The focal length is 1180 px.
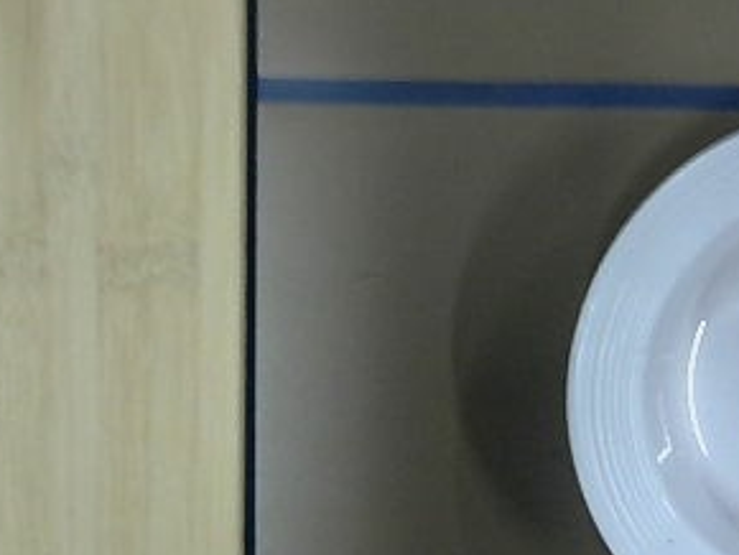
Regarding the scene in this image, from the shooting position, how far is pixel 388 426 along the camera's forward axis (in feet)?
1.606

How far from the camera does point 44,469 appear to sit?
0.476m

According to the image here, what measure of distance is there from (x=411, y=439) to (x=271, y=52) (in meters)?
0.167

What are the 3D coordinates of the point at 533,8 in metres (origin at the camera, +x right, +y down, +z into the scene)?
(0.066, -0.108, 0.463)

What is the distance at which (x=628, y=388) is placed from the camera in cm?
46.2

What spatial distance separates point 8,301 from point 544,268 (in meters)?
0.210

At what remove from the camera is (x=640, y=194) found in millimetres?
475

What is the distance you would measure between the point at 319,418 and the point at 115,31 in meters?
0.173

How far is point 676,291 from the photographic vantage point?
45.9 cm

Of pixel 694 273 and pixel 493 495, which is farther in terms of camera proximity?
pixel 493 495

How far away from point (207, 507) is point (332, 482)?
51 millimetres

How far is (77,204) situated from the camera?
46.0 cm

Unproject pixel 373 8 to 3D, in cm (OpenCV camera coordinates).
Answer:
(0.1, -10.7, 46.3)

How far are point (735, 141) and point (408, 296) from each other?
143 millimetres

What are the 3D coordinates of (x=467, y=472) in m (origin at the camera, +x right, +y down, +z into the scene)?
(0.041, 0.080, 0.493)

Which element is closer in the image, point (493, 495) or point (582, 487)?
point (582, 487)

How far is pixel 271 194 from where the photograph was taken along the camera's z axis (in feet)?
1.556

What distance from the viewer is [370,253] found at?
0.479 meters

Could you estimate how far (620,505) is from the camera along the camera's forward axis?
46.5 centimetres

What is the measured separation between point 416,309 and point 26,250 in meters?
0.153

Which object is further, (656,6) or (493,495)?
(493,495)
